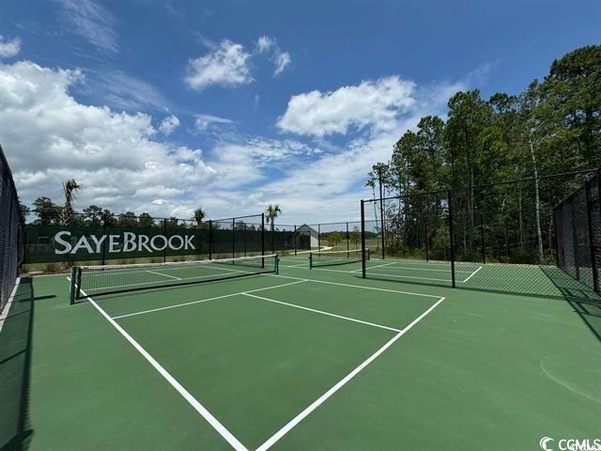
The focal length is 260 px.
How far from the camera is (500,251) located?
53.0ft

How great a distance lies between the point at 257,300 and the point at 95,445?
189 inches

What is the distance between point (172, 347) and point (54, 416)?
1.53m

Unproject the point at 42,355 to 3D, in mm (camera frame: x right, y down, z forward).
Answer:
(-3595, 1814, 3566)

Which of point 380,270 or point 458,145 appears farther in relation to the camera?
point 458,145

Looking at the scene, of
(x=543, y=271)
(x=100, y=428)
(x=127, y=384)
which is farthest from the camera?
(x=543, y=271)

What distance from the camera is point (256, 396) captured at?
2.57 meters

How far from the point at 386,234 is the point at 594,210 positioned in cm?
1308

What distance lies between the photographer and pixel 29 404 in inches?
98.8

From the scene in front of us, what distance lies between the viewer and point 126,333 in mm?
4418

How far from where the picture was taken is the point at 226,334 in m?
4.31

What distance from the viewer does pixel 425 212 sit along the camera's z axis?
59.2ft

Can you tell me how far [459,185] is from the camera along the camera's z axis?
2034cm

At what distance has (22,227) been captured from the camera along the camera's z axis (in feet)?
36.7

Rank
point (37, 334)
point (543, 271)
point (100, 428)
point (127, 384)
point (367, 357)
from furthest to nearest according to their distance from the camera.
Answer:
point (543, 271)
point (37, 334)
point (367, 357)
point (127, 384)
point (100, 428)

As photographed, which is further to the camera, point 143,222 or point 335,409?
point 143,222

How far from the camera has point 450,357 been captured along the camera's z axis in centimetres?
337

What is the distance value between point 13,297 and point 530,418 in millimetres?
11263

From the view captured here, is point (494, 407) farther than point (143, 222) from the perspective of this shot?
No

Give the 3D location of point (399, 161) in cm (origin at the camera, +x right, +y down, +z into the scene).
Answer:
(1021, -663, 2636)

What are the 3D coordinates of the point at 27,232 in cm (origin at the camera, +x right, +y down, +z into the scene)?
(-1297, 33, 1216)

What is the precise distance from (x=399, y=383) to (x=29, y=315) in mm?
7401

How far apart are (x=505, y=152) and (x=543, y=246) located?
6.80 m
